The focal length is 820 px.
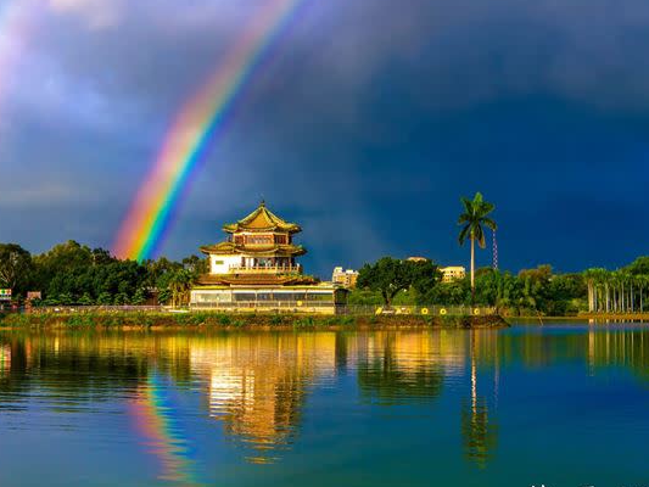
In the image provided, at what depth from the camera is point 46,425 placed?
18.6 meters

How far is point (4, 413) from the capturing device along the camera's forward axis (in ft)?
67.6

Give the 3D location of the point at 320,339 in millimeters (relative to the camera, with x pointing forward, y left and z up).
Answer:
(58766, 277, -6885)

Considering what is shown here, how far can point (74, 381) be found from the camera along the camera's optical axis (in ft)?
93.0

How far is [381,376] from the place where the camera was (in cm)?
3019

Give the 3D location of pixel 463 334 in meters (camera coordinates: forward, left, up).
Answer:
(65.41, -10.95, -7.20)

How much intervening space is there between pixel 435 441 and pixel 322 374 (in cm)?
1439

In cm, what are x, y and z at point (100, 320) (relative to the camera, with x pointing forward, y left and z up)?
(7354, 2047, -708)

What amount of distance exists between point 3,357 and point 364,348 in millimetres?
19639

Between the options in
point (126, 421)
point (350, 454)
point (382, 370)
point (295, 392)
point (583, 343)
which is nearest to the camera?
point (350, 454)

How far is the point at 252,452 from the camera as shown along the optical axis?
51.5 ft

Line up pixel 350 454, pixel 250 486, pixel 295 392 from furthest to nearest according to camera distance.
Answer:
pixel 295 392, pixel 350 454, pixel 250 486

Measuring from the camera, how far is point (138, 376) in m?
30.1

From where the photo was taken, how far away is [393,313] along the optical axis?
75.9m

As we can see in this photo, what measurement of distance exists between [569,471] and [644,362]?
84.7ft

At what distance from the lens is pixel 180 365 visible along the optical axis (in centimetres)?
3521

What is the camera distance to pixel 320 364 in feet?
118

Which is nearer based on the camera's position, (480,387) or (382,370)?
(480,387)

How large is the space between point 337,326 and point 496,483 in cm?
5878

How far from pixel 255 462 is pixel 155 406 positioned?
7.89 meters

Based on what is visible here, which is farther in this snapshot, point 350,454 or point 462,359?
point 462,359

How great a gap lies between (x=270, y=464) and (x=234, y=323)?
5784 cm

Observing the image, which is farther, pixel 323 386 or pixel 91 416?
pixel 323 386
